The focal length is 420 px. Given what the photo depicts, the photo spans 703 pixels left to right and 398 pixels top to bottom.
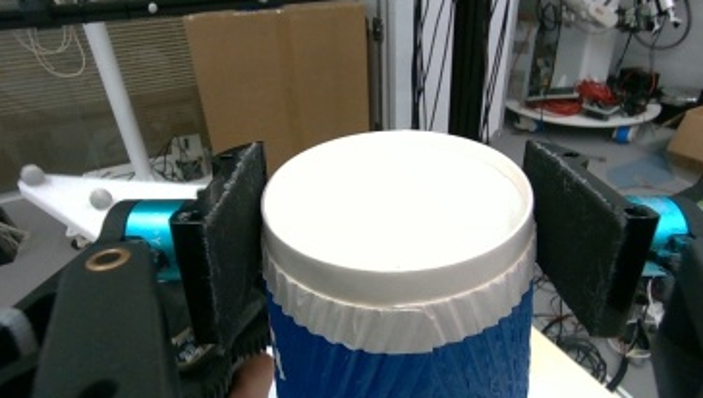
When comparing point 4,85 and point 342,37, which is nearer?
point 342,37

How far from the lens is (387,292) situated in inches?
2.88

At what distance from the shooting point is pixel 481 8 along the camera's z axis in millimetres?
1135

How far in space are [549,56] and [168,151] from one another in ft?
8.106

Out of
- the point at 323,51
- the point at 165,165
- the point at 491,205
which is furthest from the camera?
the point at 165,165

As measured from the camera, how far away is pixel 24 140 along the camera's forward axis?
2067mm

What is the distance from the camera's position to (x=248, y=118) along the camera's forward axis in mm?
1745

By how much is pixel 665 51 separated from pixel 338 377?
356.7cm

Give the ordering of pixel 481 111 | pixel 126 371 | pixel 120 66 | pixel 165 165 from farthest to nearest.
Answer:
pixel 165 165, pixel 120 66, pixel 481 111, pixel 126 371

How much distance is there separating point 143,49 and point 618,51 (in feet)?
10.079

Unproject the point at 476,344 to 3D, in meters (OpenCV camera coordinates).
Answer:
(0.023, 0.027, 0.079)

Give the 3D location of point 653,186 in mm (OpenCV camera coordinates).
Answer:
(1507, -63, 2041)

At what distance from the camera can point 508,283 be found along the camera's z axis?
0.080 m

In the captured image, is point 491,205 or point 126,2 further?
point 126,2

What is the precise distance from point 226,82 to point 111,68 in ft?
1.757

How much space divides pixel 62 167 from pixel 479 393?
2620 millimetres

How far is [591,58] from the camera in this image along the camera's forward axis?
2.592 meters

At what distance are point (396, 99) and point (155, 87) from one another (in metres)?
1.164

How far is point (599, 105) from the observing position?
2.497m

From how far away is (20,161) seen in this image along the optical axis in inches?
82.77

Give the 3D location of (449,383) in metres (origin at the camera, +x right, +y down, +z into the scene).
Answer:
(0.018, 0.035, 0.079)

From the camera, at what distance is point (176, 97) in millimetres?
2094
